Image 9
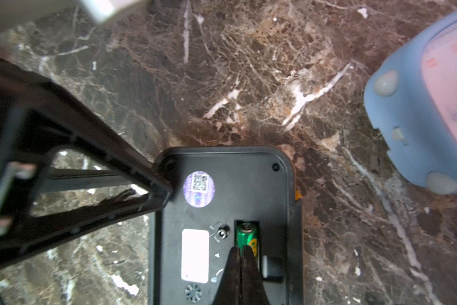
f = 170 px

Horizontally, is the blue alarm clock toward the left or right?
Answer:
right
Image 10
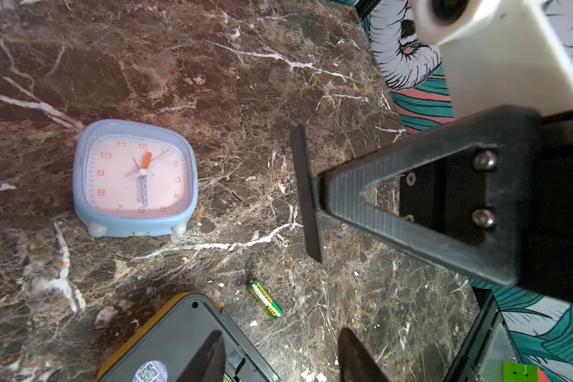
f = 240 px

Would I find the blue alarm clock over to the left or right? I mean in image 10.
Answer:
left
